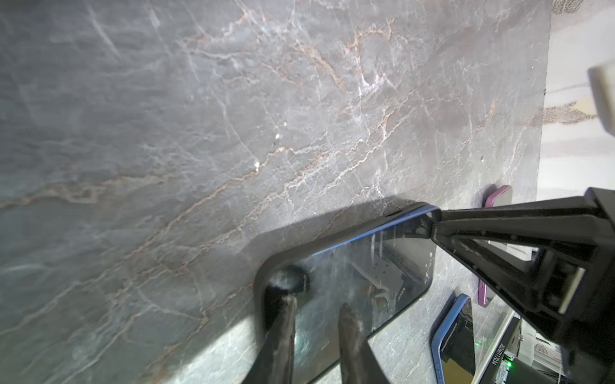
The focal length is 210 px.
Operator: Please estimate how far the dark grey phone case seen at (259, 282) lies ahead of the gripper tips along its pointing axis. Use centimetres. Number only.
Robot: 0.7
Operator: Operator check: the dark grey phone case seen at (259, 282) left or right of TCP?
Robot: left
